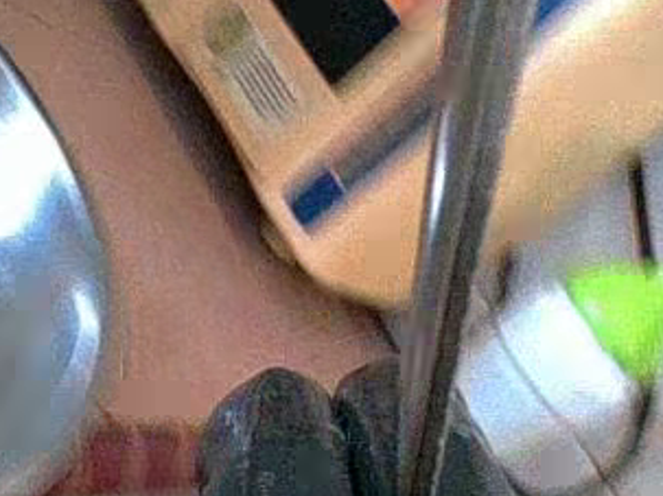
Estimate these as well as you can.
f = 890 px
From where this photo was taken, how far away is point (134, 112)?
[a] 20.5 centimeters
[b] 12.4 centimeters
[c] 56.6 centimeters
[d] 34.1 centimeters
d
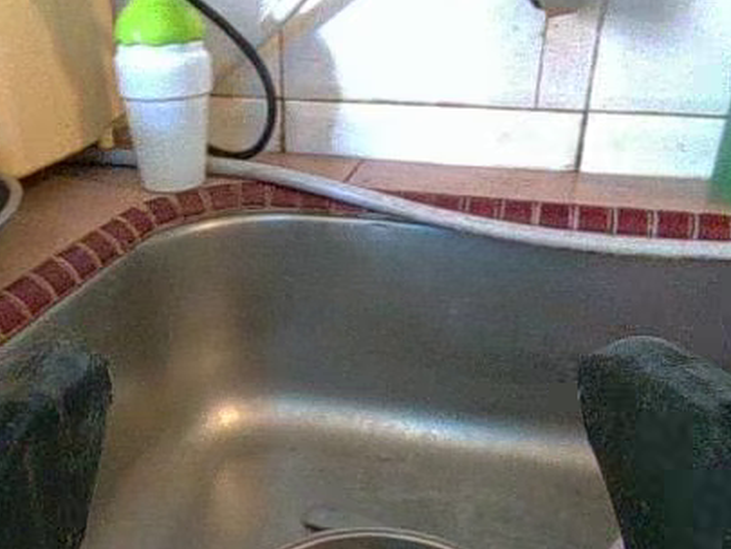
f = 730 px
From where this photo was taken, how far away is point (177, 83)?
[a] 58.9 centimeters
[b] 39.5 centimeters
b
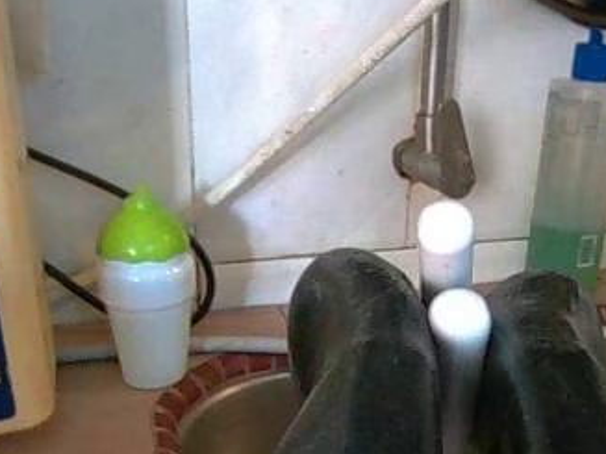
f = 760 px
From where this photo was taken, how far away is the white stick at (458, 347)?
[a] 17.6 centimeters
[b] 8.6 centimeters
b
